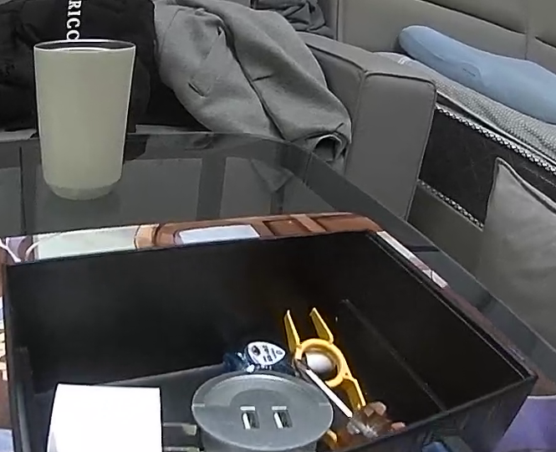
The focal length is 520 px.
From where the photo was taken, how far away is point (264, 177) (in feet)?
1.733

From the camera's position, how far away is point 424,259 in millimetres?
417

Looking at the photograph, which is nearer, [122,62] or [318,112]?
[122,62]

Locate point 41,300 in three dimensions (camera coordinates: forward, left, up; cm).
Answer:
(18.9, 9.4, -2.8)

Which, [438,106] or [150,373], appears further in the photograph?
[438,106]

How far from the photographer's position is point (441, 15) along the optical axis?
1570 millimetres

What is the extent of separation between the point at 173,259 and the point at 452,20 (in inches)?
66.69

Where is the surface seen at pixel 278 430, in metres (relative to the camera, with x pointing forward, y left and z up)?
(0.185, -0.001, -0.078)

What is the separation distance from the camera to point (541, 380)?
28.9 cm

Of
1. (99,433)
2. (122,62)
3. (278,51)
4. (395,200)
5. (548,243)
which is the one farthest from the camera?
(395,200)

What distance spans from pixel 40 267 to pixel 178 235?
195mm

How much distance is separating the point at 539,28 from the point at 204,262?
211.1 centimetres

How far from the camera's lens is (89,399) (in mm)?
179

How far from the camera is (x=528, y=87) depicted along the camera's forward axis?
1309 mm

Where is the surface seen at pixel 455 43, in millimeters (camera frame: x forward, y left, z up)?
(1368, -523, 535)

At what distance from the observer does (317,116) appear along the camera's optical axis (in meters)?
0.953

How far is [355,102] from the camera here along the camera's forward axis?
96.2cm

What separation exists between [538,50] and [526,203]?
4.726ft

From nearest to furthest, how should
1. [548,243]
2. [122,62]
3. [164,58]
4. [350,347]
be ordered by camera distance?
1. [350,347]
2. [122,62]
3. [548,243]
4. [164,58]

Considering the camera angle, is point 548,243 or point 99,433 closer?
point 99,433

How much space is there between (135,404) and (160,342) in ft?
0.149

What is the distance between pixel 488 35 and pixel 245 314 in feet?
5.973

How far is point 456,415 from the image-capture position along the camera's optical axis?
148 mm
